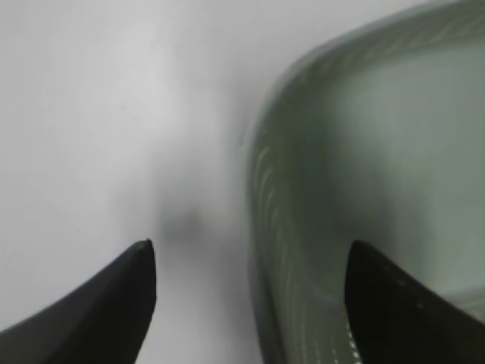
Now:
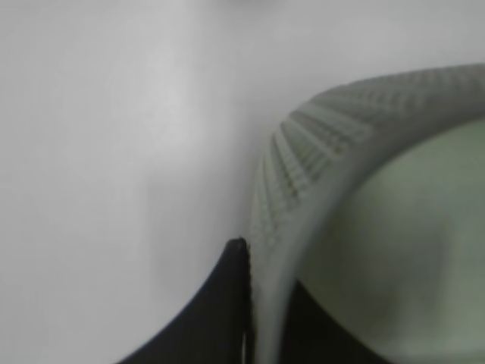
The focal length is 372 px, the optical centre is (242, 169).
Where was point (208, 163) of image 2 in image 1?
[202, 167]
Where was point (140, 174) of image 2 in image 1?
[124, 182]
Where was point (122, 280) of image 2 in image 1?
hidden
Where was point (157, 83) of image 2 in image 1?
[139, 75]
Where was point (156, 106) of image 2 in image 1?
[139, 103]
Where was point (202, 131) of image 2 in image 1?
[195, 131]
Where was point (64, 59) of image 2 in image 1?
[28, 50]
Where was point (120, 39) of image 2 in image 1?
[92, 24]
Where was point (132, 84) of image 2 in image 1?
[109, 78]
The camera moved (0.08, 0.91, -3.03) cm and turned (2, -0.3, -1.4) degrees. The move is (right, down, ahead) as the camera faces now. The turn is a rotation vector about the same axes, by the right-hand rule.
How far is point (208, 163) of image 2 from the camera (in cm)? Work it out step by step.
Match in image 1: (202, 167)
Lens distortion: small
Without the rotation = (202, 167) rotated by (-2, 0.3, 1.4) degrees = (204, 179)
Parallax in y = 179 - 163 = 16 px
Pixels from centre = 179 - 169 = 10 px
Depth = (focal length · move down - pixels from centre · move ahead) / parallax = (372 · 0.91 - 10 · (-3.03)) / 16 = (338.52 - (-30.3)) / 16 = 368.82 / 16 = 23.1 cm
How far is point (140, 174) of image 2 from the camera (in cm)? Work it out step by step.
Match in image 1: (124, 182)
Lens distortion: small
Without the rotation = (124, 182) rotated by (-2, 0.3, 1.4) degrees = (126, 192)
Parallax in y = 192 - 174 = 18 px
Pixels from centre = 192 - 169 = 23 px
Depth = (focal length · move down - pixels from centre · move ahead) / parallax = (372 · 0.91 - 23 · (-3.03)) / 18 = (338.52 - (-69.69)) / 18 = 408.21 / 18 = 22.7 cm
